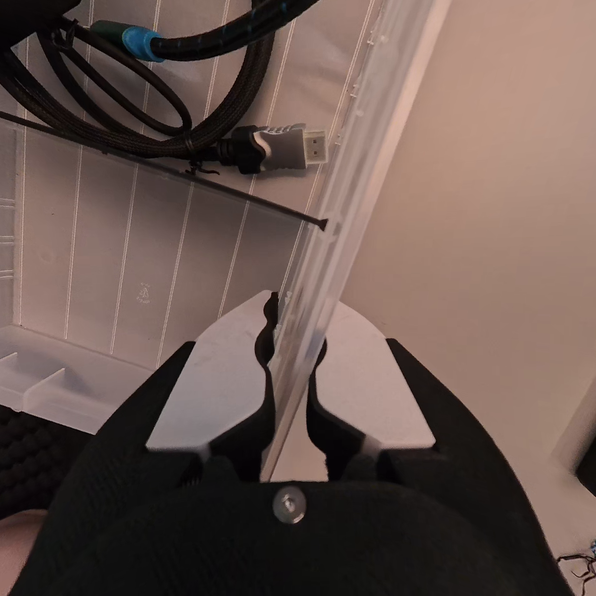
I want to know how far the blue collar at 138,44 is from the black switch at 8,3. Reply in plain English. It comes to 4 cm.
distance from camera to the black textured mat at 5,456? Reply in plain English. Estimated at 21 cm.
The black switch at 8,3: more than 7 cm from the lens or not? Yes.
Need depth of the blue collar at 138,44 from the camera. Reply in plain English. Looks like 13 cm.
